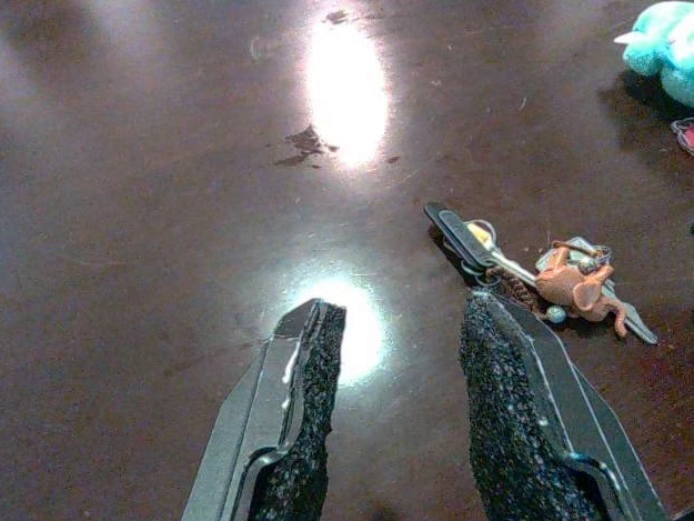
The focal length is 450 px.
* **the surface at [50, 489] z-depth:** 15 cm
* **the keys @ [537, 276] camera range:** 18 cm
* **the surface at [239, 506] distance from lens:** 6 cm
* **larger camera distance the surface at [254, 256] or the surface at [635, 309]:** The surface at [254, 256]
